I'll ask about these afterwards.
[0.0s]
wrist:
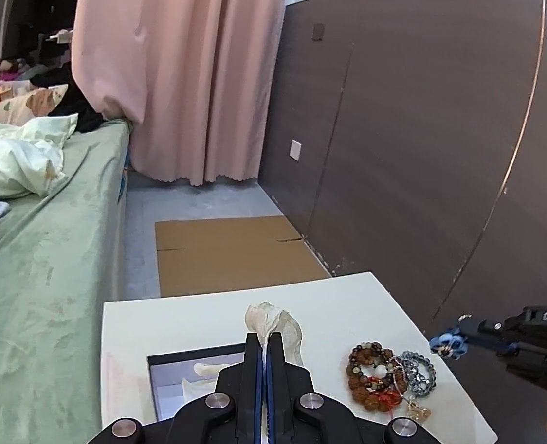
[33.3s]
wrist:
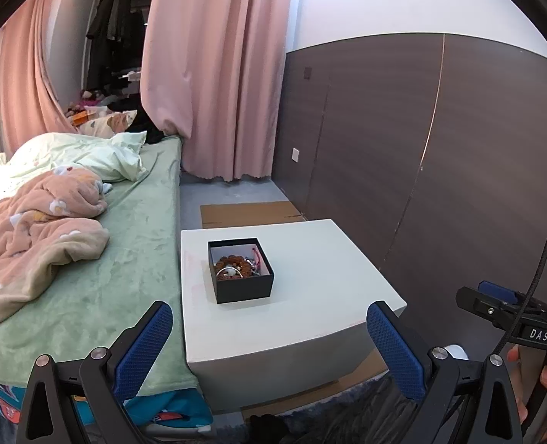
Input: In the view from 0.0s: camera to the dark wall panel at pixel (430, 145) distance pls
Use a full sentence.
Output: The image puts the dark wall panel at pixel (430, 145) at a depth of 75 centimeters.
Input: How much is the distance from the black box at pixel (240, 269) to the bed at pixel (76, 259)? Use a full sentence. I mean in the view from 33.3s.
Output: The straight-line distance between the black box at pixel (240, 269) and the bed at pixel (76, 259) is 37 centimeters.
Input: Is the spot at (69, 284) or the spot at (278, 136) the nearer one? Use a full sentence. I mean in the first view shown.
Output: Of the spot at (69, 284) and the spot at (278, 136), the camera is closer to the spot at (69, 284).
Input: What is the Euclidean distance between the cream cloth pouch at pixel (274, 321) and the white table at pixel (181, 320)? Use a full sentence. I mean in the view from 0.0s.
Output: From the cream cloth pouch at pixel (274, 321) to the white table at pixel (181, 320) it is 28 centimeters.
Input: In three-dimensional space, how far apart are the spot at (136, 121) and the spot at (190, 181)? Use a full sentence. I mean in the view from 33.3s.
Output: From the spot at (136, 121) to the spot at (190, 181) it is 72 centimeters.
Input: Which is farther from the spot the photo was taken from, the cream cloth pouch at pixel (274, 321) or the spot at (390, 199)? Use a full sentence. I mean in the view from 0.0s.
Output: Of the cream cloth pouch at pixel (274, 321) and the spot at (390, 199), the one sitting further away is the spot at (390, 199).
